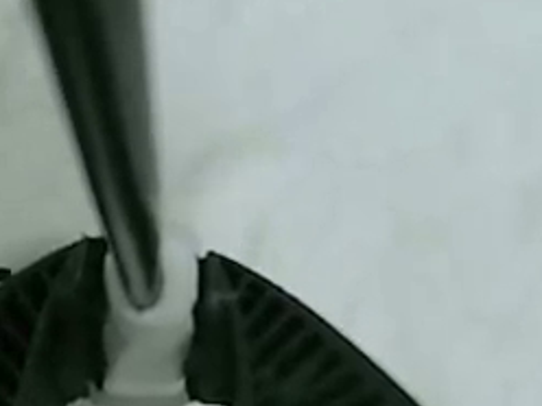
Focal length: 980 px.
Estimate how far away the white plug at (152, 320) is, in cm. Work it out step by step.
Real span ≈ 1.1 cm
Endpoints: (109, 317), (194, 323)
Apparent span = √((194 - 109)² + (323 - 317)²) = 85 px
Depth = focal length · real span / apparent span = 980 · 1.1 / 85 = 12.7 cm
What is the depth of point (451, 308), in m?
0.163
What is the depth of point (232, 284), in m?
0.128
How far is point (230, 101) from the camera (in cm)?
17.0
